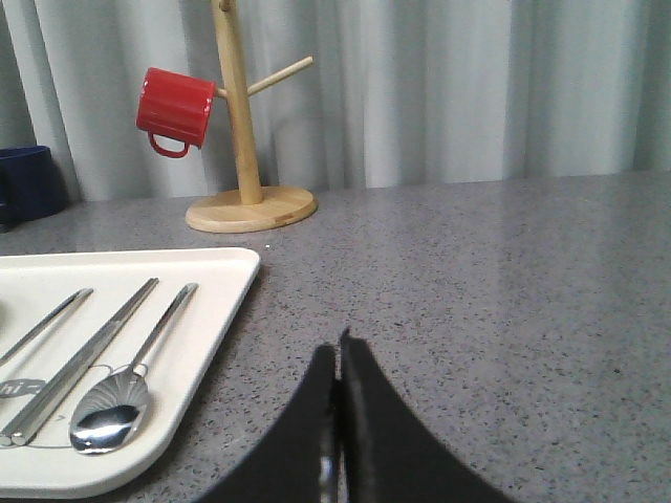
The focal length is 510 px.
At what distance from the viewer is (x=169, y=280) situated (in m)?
0.432

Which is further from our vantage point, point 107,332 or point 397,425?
point 107,332

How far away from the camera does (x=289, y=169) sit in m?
0.674

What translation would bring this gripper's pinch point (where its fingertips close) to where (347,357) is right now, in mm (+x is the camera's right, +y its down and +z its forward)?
(0, -8, -12)

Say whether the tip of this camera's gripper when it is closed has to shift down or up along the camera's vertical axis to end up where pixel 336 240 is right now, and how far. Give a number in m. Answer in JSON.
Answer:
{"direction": "up", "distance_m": 0.031}

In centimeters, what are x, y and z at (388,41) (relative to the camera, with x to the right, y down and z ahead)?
(6.5, -22.8, 59.7)

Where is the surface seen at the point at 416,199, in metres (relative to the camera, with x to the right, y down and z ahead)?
(0.099, -0.047, 0.605)

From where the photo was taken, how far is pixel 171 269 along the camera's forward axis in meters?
0.450

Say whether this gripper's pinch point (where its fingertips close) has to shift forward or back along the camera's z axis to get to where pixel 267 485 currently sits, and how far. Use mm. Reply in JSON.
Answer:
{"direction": "back", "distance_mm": 52}

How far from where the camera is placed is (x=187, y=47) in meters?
0.618

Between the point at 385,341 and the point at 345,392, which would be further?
the point at 385,341

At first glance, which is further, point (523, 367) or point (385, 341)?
point (385, 341)

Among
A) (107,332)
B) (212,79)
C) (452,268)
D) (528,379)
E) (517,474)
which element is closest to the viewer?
(517,474)

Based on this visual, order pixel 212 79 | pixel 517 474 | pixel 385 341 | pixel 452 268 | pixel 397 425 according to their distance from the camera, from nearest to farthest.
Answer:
1. pixel 397 425
2. pixel 517 474
3. pixel 385 341
4. pixel 452 268
5. pixel 212 79

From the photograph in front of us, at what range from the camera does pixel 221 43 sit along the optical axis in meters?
0.527

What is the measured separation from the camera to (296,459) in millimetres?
71

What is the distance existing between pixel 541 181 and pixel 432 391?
440 mm

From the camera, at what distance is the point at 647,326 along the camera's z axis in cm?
32.0

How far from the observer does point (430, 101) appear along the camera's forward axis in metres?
0.644

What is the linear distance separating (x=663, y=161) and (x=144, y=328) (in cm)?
63.3

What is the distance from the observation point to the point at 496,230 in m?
0.491

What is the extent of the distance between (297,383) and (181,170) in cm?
47.1

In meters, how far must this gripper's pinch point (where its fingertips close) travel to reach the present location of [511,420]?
0.166

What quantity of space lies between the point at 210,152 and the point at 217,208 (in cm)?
11.7

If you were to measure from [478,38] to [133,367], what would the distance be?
52.0cm

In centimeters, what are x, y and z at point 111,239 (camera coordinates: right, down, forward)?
(-23.2, 0.0, 54.6)

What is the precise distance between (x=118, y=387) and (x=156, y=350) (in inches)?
2.17
